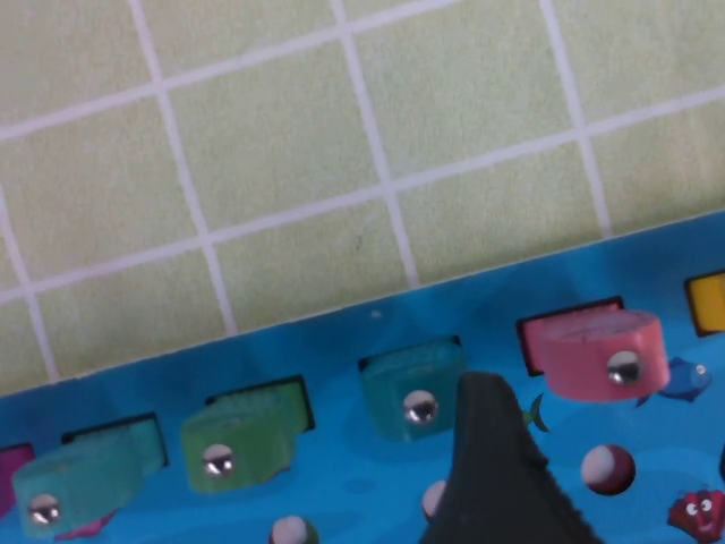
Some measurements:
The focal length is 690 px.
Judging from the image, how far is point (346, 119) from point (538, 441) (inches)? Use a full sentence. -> The estimated distance from point (538, 441) to point (346, 119) is 3.6 inches.
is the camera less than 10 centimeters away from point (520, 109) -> No.
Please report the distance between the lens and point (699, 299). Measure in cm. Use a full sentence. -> The distance from the camera to point (699, 299) is 15.9 centimeters.
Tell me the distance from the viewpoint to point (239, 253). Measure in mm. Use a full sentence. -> The estimated depth of point (239, 253) from the camera is 179 millimeters.
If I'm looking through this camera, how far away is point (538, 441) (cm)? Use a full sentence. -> Along the camera's viewing axis, point (538, 441) is 16.6 centimeters out.
